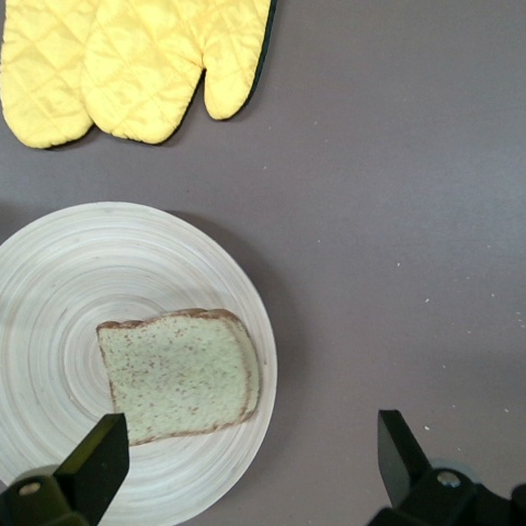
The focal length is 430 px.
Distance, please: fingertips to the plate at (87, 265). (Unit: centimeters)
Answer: about 28.6 centimeters
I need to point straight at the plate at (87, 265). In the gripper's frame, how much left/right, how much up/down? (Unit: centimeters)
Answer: 16.5 centimeters to the left, 3.2 centimeters up
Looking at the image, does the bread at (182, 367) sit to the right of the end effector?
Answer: no
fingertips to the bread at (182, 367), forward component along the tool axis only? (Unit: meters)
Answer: about 0.204 meters
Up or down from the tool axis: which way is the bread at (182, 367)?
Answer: down
